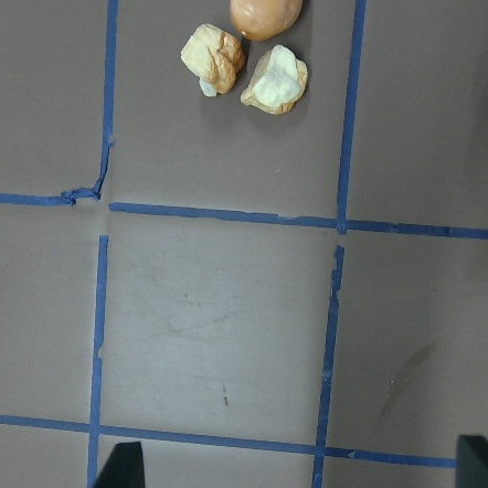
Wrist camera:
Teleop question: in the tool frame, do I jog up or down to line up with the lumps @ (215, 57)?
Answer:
up
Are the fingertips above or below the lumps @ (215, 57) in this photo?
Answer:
below
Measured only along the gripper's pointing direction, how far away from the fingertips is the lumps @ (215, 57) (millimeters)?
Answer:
326
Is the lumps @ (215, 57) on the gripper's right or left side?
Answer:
left
